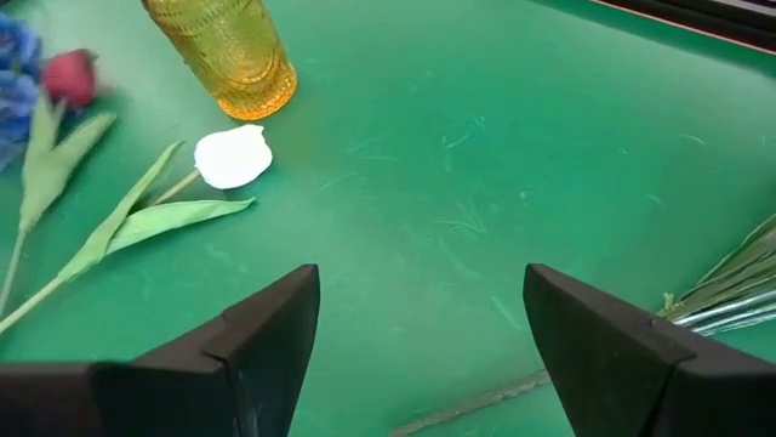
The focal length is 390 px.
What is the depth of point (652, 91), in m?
0.236
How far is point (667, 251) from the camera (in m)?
0.194
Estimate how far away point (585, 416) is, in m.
0.085
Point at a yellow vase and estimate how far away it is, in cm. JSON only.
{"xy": [224, 49], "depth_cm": 23.2}
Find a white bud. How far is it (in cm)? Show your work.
Location: (232, 157)
Edges: (196, 167), (270, 148)
Apparent size = √((270 - 196)² + (167 - 148)²) = 76 px
Physical size ≈ 4.7 cm
Depth = focal length · physical size / apparent size = 390 · 4.7 / 76 = 24.1 cm
